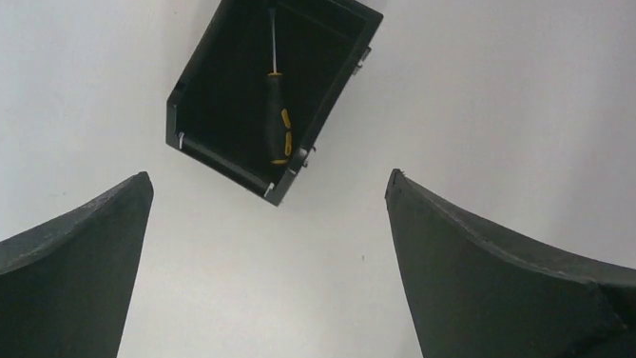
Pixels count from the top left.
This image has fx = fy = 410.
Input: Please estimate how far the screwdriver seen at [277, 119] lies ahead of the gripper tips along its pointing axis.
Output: 0.175 m in the pointing direction.
